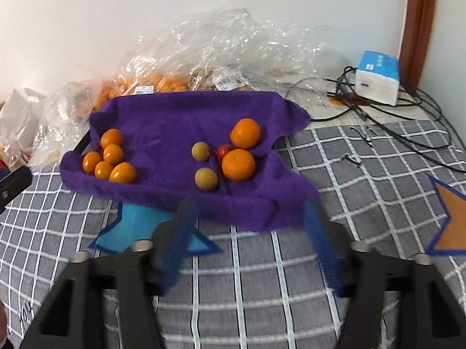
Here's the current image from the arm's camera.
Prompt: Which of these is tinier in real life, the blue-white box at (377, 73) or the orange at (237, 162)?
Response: The orange

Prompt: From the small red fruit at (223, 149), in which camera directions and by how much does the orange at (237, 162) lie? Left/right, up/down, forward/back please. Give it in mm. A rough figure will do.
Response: Right by 21 mm, down by 15 mm and back by 31 mm

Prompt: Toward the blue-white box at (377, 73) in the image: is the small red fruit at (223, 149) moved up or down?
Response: Up

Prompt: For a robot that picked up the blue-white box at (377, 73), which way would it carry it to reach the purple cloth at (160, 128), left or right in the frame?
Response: Left

